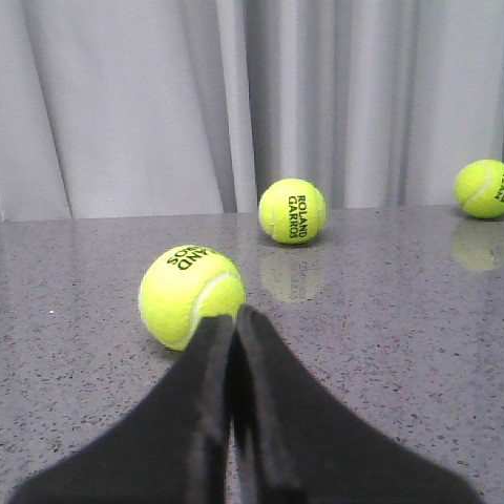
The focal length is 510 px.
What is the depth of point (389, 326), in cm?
35.7
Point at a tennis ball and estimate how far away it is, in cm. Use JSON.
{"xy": [191, 284], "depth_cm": 30.6}
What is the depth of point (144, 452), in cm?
6.4
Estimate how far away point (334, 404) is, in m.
0.078
